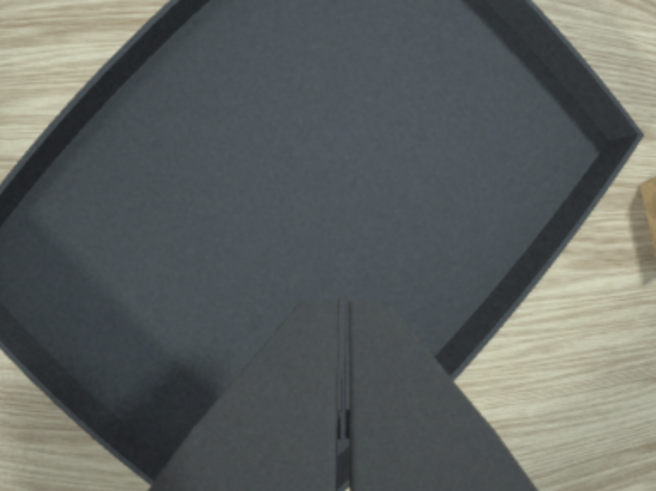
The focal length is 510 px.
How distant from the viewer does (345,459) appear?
0.20m

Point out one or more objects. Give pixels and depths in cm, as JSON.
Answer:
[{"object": "tray", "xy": [293, 168], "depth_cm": 19.9}]

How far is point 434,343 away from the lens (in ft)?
0.70

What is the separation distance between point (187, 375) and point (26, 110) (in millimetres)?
132

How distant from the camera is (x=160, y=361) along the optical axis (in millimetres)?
199

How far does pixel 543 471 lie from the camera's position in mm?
231

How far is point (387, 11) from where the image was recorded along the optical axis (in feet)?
0.65

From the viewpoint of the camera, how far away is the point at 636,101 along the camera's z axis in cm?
22.2

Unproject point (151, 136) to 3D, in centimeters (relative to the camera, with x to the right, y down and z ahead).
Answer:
(-7.1, -4.3, 19.1)

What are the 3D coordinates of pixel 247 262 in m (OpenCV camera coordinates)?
(-0.032, 0.007, 0.200)

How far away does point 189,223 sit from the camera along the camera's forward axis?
0.20 m

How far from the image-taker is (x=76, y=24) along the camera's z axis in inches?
7.29
